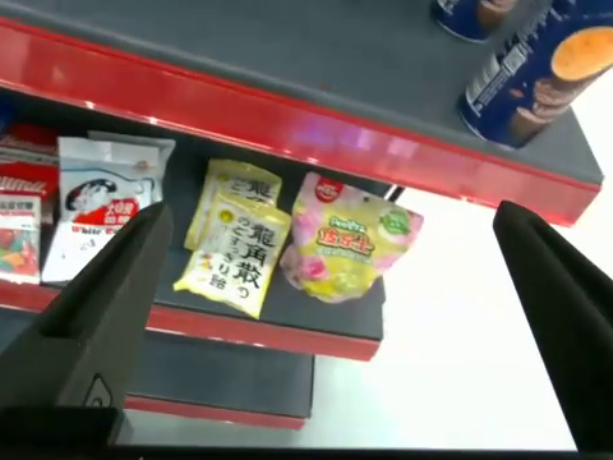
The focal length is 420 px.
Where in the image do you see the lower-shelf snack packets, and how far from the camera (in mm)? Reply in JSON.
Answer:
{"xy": [236, 237], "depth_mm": 678}

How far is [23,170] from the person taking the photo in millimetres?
612

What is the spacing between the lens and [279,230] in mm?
715

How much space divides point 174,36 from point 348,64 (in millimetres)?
129

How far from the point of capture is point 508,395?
1263 mm

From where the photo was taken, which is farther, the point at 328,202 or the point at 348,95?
the point at 328,202

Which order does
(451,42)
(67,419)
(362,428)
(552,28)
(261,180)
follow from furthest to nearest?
(362,428) > (261,180) > (451,42) > (552,28) > (67,419)

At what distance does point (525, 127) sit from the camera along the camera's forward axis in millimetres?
303

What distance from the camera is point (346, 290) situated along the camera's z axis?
0.680 meters

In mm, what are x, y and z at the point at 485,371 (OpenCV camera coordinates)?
(544, 428, 1283)

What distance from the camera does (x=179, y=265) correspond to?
651 millimetres

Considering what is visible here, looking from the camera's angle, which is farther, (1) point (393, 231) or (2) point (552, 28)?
(1) point (393, 231)

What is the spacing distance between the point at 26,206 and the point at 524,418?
4.445 feet

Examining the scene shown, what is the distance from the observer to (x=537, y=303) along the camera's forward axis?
10.4 centimetres

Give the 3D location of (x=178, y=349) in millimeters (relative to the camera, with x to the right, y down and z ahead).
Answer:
(-291, 273, 956)

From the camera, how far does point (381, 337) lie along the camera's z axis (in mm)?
699

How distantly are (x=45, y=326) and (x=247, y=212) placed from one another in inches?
24.93

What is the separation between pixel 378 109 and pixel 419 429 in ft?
3.461
